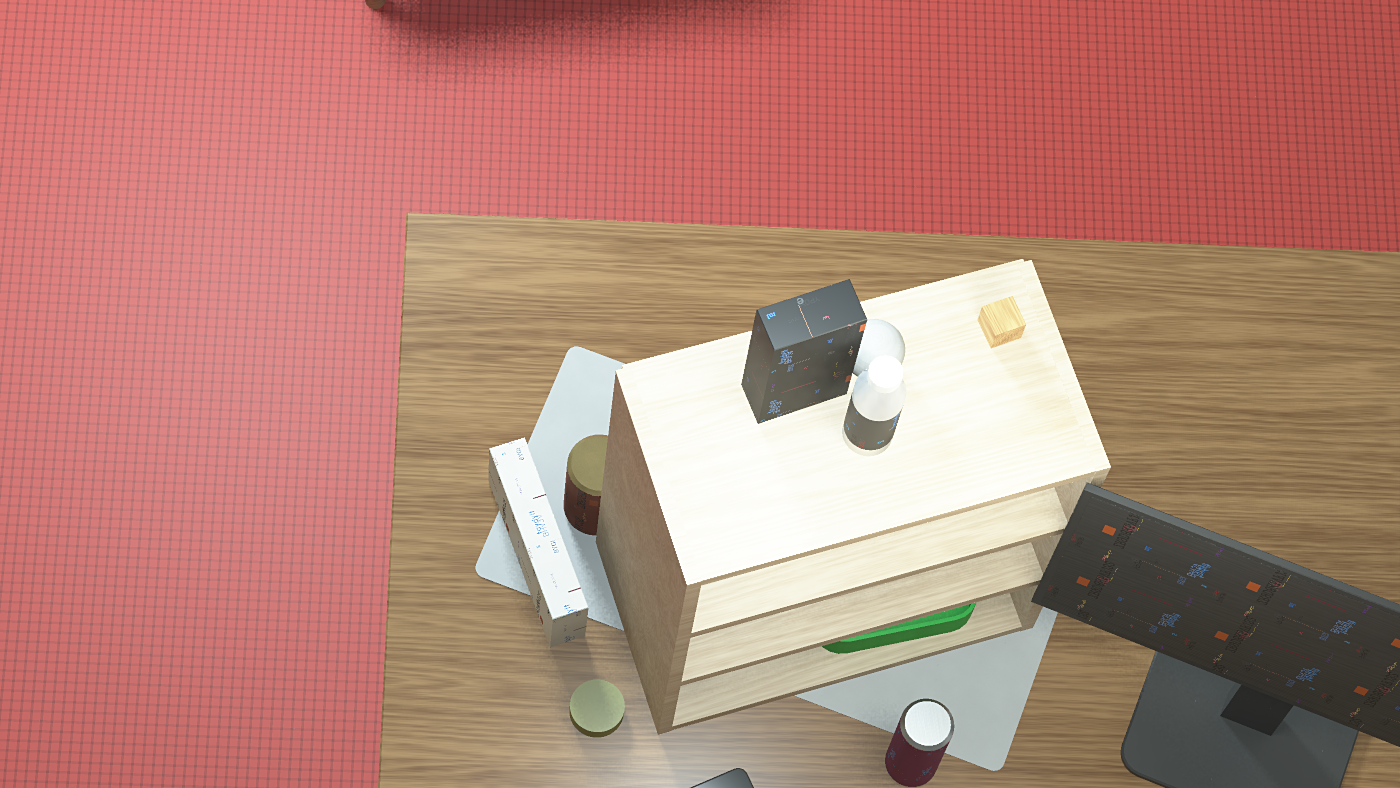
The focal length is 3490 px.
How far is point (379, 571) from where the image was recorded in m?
4.54

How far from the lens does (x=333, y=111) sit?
478.7 centimetres

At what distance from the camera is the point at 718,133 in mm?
4814

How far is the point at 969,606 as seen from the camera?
355.2cm

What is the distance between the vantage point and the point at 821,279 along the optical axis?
12.163 ft

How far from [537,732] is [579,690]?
60 mm

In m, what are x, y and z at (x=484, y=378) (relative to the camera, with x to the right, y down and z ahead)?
(-0.225, -0.016, 3.637)

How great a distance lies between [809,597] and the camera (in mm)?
3243

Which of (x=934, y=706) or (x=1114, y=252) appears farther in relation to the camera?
(x=1114, y=252)

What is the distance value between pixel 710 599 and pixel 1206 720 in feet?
1.98

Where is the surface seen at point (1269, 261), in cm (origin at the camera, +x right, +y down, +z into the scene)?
(61.3, -14.3, 375.2)

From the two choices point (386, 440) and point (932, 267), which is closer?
point (932, 267)

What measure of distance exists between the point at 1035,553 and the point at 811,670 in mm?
266

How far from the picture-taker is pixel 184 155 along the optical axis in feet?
15.57

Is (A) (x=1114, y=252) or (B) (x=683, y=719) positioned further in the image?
(A) (x=1114, y=252)

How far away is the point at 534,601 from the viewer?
3535mm

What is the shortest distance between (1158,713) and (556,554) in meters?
0.63
